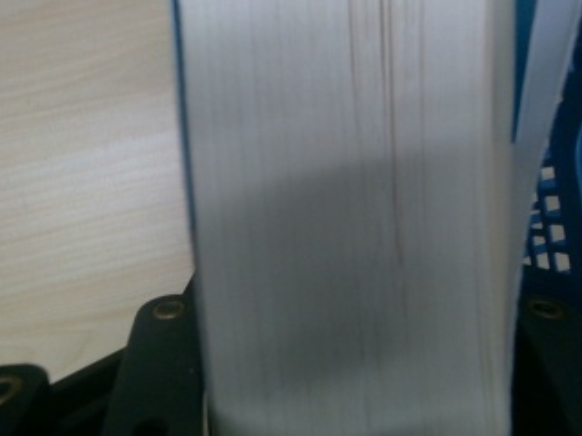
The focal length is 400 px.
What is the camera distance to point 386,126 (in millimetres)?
60

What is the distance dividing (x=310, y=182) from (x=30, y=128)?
286 mm

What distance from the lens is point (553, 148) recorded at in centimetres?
21.7

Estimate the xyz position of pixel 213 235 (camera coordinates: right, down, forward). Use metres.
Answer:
(-0.012, 0.003, 0.063)

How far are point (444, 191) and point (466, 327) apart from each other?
23mm

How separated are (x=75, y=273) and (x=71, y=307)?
25 millimetres

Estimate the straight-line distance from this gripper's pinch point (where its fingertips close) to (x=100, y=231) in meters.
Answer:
0.22

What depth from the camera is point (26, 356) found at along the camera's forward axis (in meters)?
0.28

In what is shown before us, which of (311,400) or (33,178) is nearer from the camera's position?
(311,400)

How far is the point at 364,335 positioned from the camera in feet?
0.21

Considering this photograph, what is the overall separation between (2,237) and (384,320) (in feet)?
0.99

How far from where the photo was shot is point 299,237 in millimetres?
62

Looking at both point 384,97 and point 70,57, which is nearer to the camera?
point 384,97

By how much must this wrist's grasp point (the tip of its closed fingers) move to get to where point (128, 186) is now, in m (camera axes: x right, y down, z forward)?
(-0.126, -0.030, 0.165)

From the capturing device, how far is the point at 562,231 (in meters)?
0.23

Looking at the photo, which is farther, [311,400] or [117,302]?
[117,302]

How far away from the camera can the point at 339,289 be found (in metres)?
0.06

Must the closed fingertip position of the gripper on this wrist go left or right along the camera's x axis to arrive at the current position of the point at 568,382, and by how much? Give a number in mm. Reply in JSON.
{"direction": "right", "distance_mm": 33}

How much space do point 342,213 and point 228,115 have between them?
0.02m

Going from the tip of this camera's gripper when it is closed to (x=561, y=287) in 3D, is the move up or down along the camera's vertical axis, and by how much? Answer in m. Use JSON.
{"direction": "down", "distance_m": 0.034}

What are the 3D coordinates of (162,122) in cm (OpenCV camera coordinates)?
(-9.0, -6.7, 27.8)

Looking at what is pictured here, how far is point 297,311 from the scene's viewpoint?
6.4 cm

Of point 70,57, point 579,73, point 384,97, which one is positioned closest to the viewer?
point 384,97

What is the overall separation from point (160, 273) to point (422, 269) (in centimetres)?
24.8

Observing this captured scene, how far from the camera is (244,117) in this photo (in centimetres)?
6.0

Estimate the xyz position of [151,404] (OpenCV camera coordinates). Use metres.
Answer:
(-0.021, 0.028, 0.059)

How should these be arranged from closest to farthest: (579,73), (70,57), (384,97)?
(384,97)
(579,73)
(70,57)
